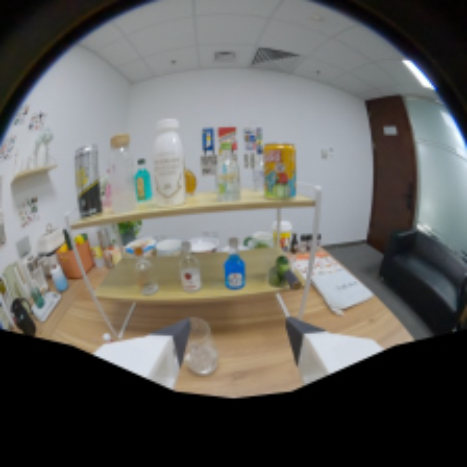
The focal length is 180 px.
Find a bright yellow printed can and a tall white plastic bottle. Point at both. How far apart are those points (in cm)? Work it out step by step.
Bright yellow printed can: at (278, 171), depth ≈ 26.4 cm
Tall white plastic bottle: at (167, 163), depth ≈ 25.5 cm
Difference in the image plane ≈ 17.1 cm
Depth difference = 26.4 − 25.5 = 0.9 cm
Total distance = √(difference in the image plane² + depth difference²) = √(17.1² + 0.9²) = 17.1 cm
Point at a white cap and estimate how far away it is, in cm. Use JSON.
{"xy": [234, 242], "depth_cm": 32.7}
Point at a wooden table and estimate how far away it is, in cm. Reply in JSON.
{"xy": [251, 365], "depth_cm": 32.0}
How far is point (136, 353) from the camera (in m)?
0.065
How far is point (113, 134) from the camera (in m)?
1.384
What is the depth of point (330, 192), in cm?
218.7
